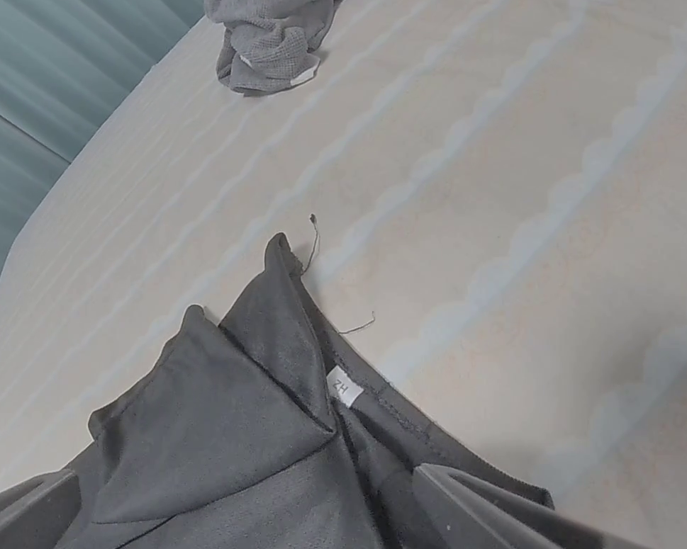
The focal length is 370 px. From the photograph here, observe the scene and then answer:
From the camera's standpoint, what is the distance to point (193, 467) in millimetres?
171

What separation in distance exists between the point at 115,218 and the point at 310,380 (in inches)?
17.03

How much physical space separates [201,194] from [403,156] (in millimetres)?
207

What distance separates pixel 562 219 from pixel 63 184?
4.099 feet

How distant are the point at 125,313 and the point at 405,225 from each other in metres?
0.269

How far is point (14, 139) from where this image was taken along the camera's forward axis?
1094mm

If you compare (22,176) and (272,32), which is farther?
(22,176)

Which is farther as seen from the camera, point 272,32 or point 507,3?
point 272,32

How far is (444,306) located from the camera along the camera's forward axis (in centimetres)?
17.4

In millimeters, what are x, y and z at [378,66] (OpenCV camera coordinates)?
(36, -174, 297)

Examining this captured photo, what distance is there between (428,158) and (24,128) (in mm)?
1693

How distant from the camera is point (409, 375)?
0.541ft

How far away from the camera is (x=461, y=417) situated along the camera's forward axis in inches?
5.75

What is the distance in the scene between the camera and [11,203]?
1.237 metres

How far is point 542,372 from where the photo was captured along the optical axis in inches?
5.52

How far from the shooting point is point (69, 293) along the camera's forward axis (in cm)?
41.8

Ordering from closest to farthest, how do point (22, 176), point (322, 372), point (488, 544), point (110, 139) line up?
point (488, 544)
point (322, 372)
point (110, 139)
point (22, 176)

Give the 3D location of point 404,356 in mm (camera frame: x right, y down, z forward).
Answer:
(29, 37, 170)

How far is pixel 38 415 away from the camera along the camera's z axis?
310 mm

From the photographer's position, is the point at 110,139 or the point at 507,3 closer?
the point at 507,3

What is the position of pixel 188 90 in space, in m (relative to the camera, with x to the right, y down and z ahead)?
(-0.252, -0.328, 0.565)

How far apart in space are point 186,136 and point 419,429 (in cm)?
45.8

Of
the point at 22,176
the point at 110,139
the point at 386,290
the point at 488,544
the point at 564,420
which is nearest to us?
the point at 488,544
